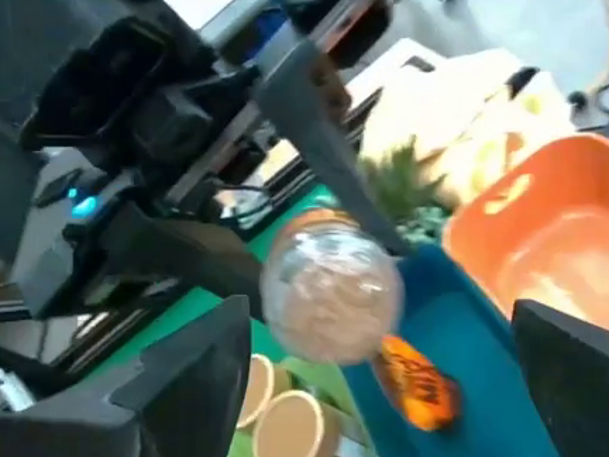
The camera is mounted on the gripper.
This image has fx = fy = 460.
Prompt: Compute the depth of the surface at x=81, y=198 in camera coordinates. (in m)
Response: 0.169 m.

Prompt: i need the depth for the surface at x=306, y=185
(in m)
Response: 0.661 m.

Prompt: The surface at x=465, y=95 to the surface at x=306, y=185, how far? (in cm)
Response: 25.4 cm.

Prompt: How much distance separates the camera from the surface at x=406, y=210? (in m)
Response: 0.411 m.

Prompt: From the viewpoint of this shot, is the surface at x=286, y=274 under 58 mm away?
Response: Nope.

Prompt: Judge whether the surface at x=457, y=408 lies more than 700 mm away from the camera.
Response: Nope.

